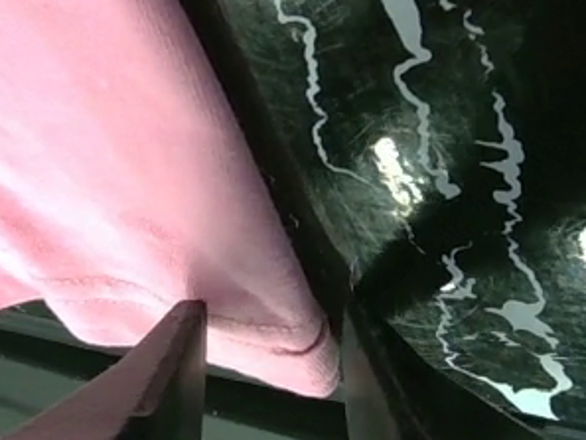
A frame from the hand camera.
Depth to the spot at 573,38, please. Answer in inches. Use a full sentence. The range from the camera to the spot at 573,38 is 3.2 in.
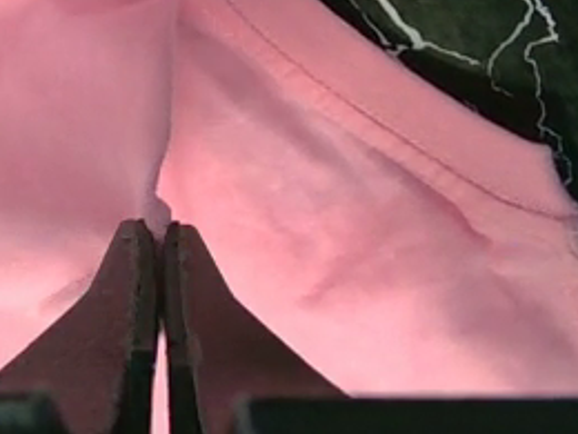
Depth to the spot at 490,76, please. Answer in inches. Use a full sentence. The range from the camera to the spot at 490,76 is 8.4 in.
